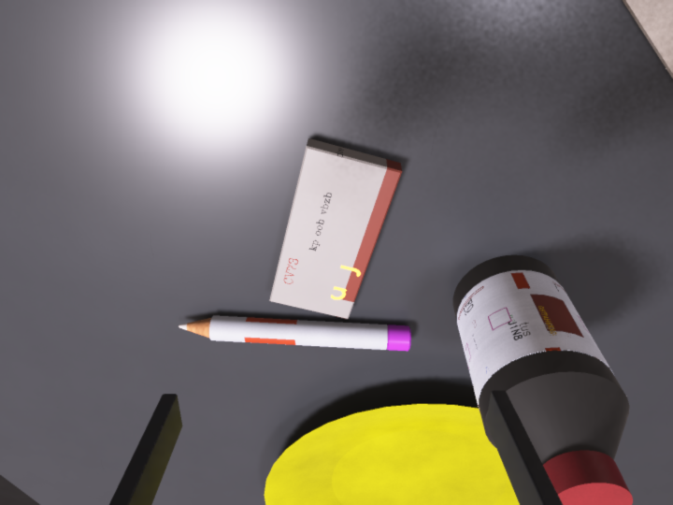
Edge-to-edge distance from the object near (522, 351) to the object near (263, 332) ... 2.8 cm
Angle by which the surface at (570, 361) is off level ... 90°
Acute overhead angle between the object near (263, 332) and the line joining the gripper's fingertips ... 2°
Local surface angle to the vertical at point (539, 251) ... 90°
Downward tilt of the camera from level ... 57°
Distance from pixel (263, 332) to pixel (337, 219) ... 9.0 cm
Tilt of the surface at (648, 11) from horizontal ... 0°
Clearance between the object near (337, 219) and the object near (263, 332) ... 0.9 cm
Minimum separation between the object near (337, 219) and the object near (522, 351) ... 5.7 cm
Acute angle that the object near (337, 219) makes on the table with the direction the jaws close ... 75°
